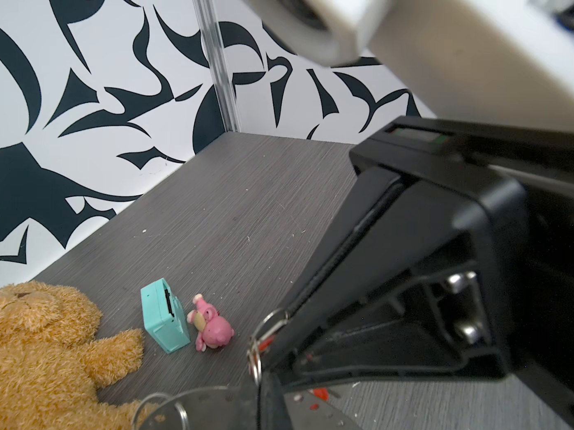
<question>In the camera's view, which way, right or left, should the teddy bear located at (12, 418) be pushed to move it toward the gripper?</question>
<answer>right</answer>
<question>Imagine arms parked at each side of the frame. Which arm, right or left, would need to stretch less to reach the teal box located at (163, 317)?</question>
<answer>left</answer>
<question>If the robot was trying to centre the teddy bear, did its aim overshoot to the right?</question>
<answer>yes</answer>
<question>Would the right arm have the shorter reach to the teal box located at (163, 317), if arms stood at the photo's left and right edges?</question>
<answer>no</answer>
